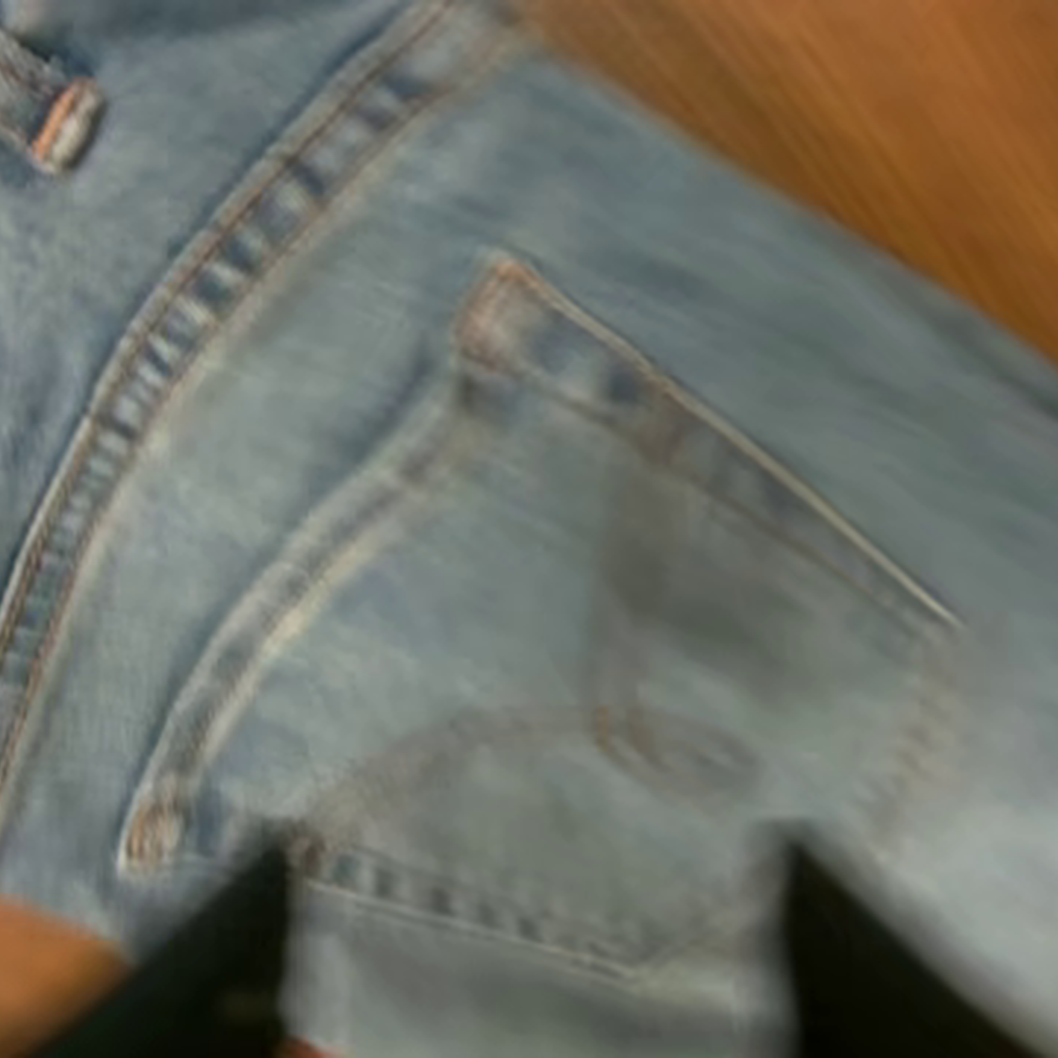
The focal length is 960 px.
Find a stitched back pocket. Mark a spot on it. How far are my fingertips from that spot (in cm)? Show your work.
Where the fingertips would meet: pixel (536, 869), depth ≈ 9.5 cm
Stitched back pocket: pixel (574, 659), depth ≈ 22.3 cm
Forward = object depth - fingertip depth = 22.3 - 9.5 = 12.8 cm
Right of the fingertips ≈ 0.8 cm
Down from the fingertips ≈ -0.4 cm
Total distance = √(forward² + right² + down²) = √(12.8² + 0.8² + (-0.4)²) = 12.8 cm
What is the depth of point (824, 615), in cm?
22.5
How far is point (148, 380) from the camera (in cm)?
20.0
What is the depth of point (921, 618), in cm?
22.8
